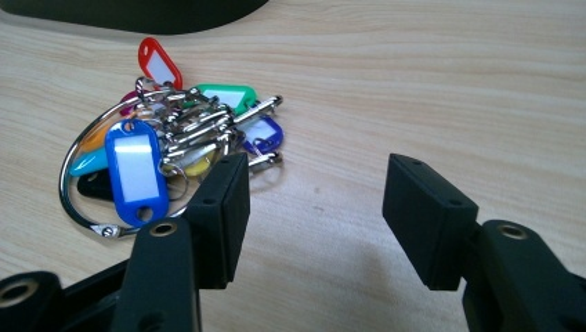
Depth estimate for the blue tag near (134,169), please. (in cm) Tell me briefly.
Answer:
In camera coordinates, the blue tag near (134,169) has a depth of 13.0 cm.
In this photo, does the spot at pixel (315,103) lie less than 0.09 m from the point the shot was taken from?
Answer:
No.
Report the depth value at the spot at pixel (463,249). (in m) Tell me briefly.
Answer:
The camera sees the spot at pixel (463,249) at a depth of 0.072 m.
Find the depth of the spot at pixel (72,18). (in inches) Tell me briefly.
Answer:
The spot at pixel (72,18) sits 9.6 in from the camera.
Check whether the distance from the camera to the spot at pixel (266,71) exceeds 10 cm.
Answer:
Yes.
